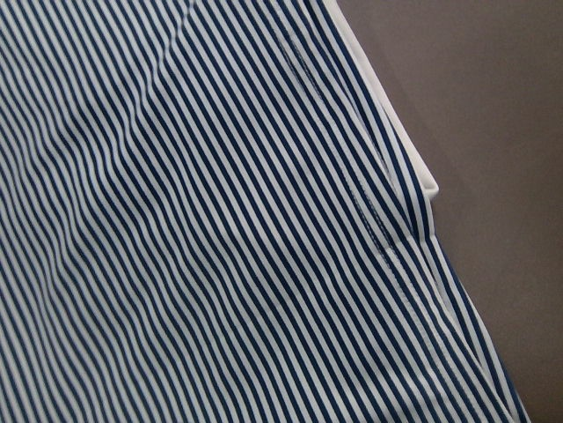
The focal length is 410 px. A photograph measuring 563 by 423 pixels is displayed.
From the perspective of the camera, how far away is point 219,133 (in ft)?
0.759

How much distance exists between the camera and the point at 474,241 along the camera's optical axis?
0.714 feet

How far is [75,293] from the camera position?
243 mm

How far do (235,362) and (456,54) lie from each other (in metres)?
0.210

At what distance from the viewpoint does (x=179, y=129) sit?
9.21 inches

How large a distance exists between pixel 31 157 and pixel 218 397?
0.184m

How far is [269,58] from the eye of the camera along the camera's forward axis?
0.751 feet

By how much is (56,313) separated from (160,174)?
0.343 feet

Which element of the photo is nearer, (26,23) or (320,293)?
(320,293)

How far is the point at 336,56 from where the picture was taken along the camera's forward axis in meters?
0.224

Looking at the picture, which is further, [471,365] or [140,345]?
[140,345]

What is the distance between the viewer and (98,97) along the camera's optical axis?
0.245 m

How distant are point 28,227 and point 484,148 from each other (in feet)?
0.879

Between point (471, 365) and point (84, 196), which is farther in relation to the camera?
point (84, 196)

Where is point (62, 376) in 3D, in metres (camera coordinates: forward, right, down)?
(0.241, -0.131, 0.099)

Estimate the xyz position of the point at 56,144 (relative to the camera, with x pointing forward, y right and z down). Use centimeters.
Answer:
(24.8, -13.8, -4.0)

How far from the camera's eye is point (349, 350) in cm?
22.1

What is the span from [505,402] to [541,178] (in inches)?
4.64

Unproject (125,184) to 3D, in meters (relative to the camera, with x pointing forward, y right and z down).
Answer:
(0.239, -0.092, -0.015)

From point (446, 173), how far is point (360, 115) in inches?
2.22

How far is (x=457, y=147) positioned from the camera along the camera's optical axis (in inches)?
8.65
